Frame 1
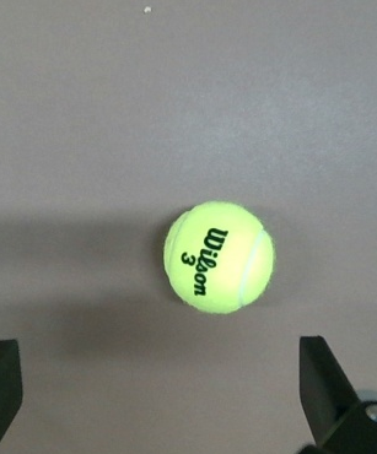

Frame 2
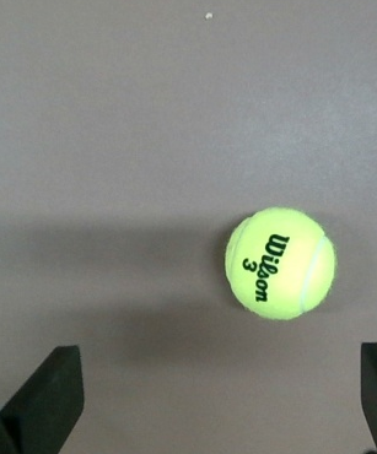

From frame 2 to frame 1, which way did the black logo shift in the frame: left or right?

left

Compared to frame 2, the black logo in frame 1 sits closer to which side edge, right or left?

left

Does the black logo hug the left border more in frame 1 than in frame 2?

yes

